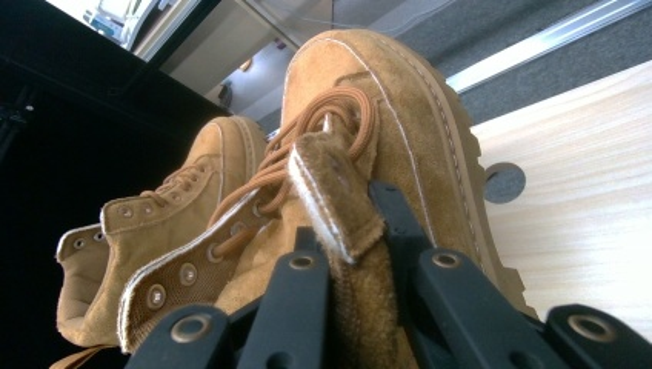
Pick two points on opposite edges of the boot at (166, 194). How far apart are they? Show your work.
Actual size ≈ 24.9 cm
Opposite edges: (59, 328), (227, 119)
Size in the image = √((227 − 59)² + (328 − 119)²) = 268 px
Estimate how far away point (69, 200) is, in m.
1.31
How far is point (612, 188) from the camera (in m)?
0.30
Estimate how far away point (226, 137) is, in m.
0.37
